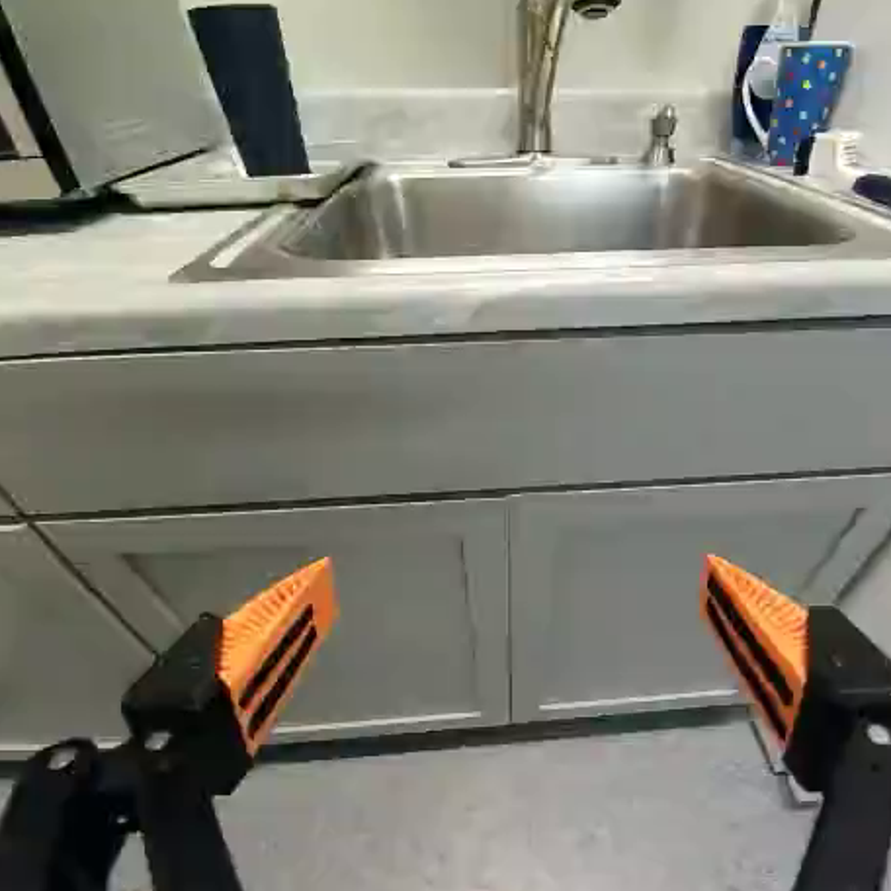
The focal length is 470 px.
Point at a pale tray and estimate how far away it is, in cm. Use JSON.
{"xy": [167, 186], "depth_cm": 49.2}
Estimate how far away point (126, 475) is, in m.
0.395
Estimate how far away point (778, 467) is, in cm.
44.6
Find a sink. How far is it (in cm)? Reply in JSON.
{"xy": [516, 219], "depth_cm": 70.7}
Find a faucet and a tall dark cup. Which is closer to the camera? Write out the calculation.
Faucet: at (540, 67), depth ≈ 60.3 cm
Tall dark cup: at (251, 90), depth ≈ 48.3 cm
Compare the depths: 48.3 < 60.3
Answer: tall dark cup
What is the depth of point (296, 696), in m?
0.644
